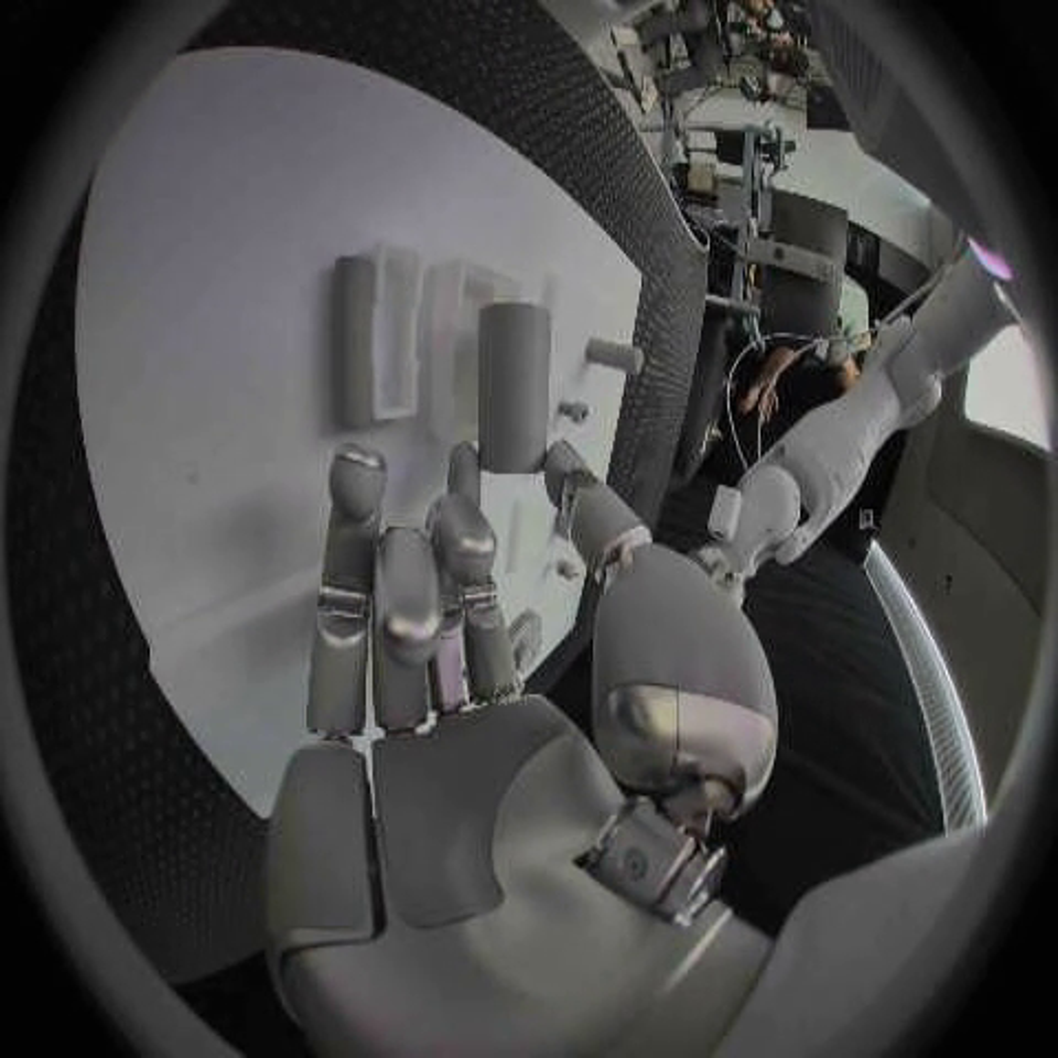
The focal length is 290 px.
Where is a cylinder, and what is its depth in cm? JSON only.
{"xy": [512, 336], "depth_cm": 11.1}
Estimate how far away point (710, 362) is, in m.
1.07
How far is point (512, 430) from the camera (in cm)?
12.9
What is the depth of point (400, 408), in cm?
11.3
